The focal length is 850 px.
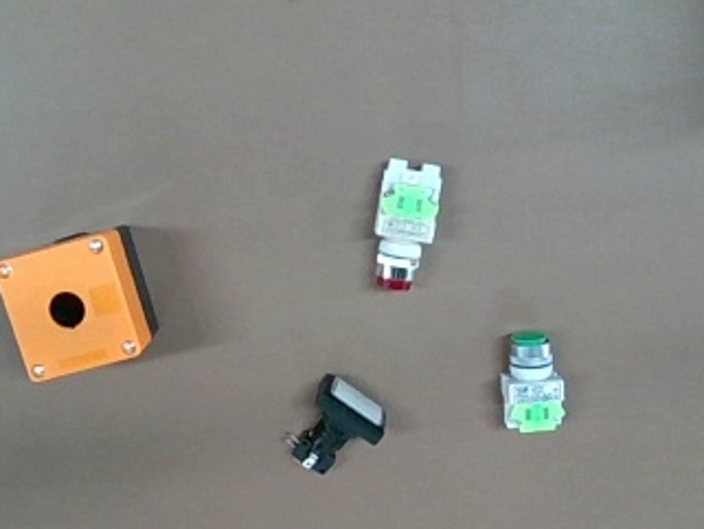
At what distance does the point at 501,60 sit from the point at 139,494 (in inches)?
15.20

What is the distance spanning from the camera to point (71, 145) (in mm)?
553

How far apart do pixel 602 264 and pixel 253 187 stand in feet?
0.79

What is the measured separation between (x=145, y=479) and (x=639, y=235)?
1.246ft

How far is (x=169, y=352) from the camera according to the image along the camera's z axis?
0.58 meters

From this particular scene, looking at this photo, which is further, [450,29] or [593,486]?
[593,486]

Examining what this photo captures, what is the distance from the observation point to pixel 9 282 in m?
0.50

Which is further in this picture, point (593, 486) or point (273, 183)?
point (593, 486)

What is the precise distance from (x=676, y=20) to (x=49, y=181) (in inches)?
16.59

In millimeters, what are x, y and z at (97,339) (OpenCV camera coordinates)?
(-154, 45, 509)

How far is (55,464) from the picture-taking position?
58.7cm

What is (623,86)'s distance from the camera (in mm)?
562

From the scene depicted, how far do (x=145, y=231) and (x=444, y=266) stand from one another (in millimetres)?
201

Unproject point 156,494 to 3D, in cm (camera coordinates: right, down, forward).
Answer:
(-13.8, 16.3, 59.3)

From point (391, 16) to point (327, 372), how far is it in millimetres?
239

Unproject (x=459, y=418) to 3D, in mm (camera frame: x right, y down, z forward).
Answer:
(75, 108, 593)

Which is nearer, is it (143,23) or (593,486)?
(143,23)

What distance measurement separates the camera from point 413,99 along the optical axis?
21.97 inches

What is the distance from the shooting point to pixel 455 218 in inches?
22.49

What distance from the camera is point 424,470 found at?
598mm

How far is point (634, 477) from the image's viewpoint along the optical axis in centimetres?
60.5
